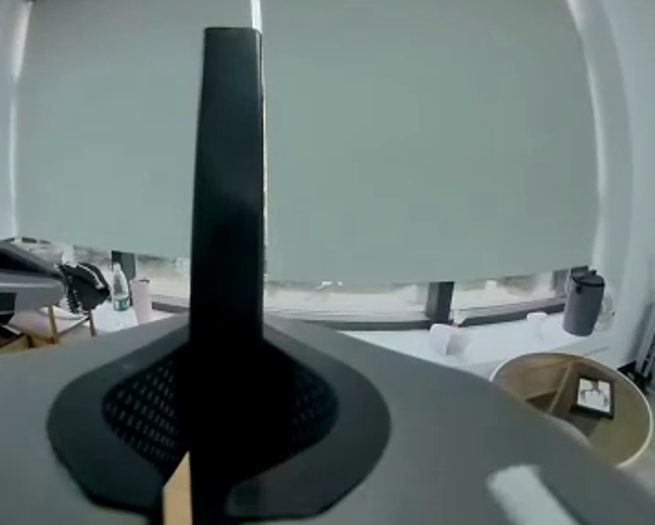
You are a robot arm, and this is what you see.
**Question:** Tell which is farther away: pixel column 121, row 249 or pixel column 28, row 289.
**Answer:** Pixel column 121, row 249

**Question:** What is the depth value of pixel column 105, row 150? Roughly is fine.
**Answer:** 103 cm

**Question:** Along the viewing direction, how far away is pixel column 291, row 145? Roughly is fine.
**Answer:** 111 cm

